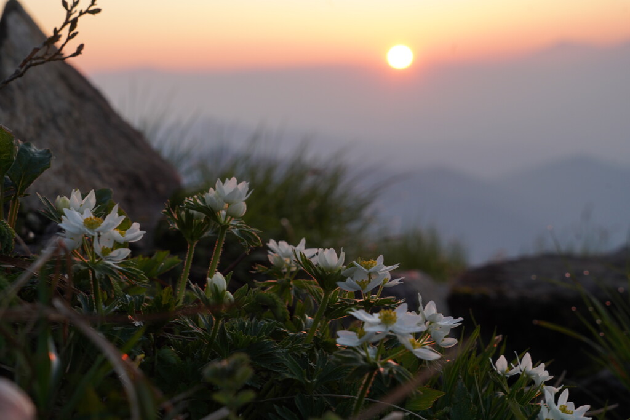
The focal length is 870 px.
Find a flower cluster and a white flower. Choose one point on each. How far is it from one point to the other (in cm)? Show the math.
Flower cluster: pixel (403, 329), depth: about 40.0 cm
White flower: pixel (390, 320), depth: about 40.7 cm
Gap in the image plane: about 0.6 cm
Depth gap = 40.7 - 40.0 = 0.7 cm
Total distance = sqrt(gap in the image plane^2 + depth gap^2) = sqrt(0.6^2 + 0.7^2) = 0.9 cm
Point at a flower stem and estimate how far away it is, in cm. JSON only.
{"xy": [185, 272], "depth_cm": 50.2}
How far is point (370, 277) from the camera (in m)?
0.455
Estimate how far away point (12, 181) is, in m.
0.490
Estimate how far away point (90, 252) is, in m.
0.450
